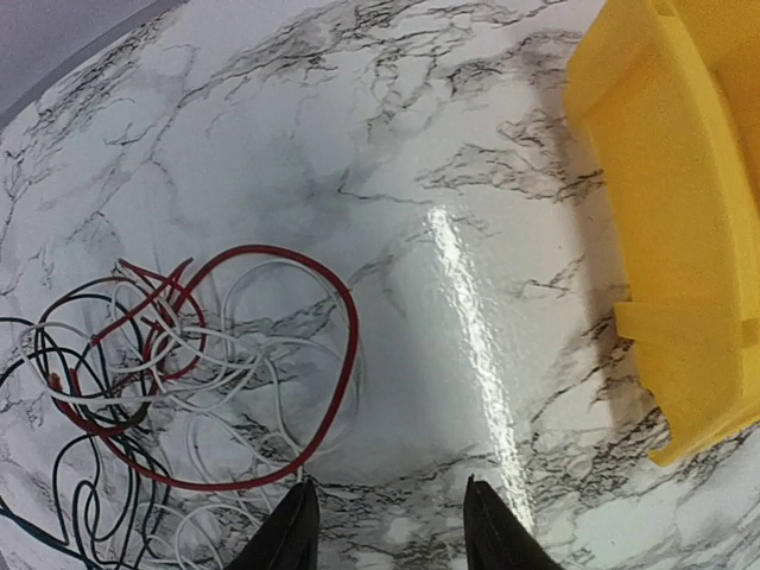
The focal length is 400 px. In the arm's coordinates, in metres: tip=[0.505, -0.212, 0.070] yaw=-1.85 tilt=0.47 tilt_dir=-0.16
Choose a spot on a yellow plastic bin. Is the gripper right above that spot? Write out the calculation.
Yellow plastic bin: at (663, 92)
Going straight down, the gripper lands at: (401, 432)
Gap right in the picture ≈ 0.080 m
Gap up in the picture ≈ 0.107 m
Picture right, in the arm's axes = (cos(yaw), sin(yaw)) = (cos(-1.85), sin(-1.85)) = (-0.276, -0.961)
Picture up, in the arm's axes = (-sin(yaw), cos(yaw)) = (0.961, -0.276)
Move = gap right × picture right + gap up × picture up = 0.080 × (-0.276, -0.961) + 0.107 × (0.961, -0.276) = (0.081, -0.106) m
Target = tip + move = (0.505, -0.212) + (0.081, -0.106) = (0.586, -0.318) m
Length of the move = √(0.081² + (-0.106)²) = 0.133 m
Lined up (within 0.02 m)? 0.133 ≥ 0.02, so no
